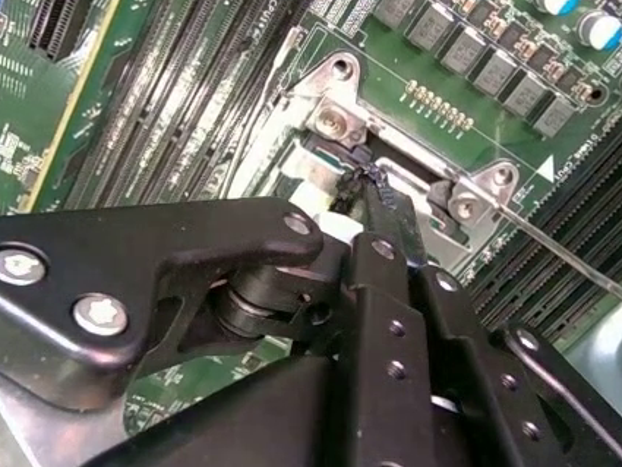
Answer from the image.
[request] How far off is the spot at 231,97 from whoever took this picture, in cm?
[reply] 16.1 centimeters.
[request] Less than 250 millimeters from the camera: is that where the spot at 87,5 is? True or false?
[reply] true
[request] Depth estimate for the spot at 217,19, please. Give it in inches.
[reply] 6.0 inches, roughly.
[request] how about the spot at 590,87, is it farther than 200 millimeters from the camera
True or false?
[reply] false
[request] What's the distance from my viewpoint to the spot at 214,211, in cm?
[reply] It's about 10.7 centimeters away.
